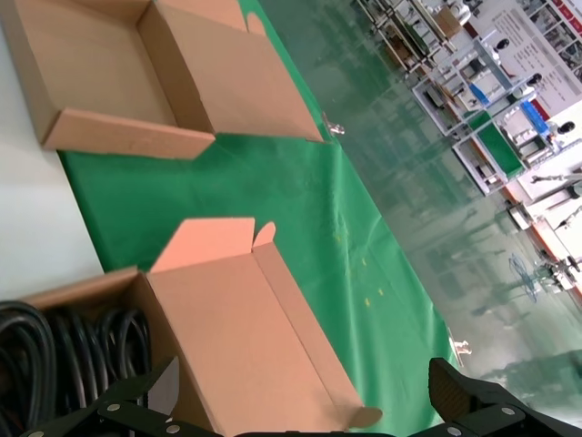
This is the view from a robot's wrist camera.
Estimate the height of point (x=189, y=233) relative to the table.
0.067 m
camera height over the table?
0.314 m
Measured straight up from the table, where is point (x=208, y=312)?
0.039 m
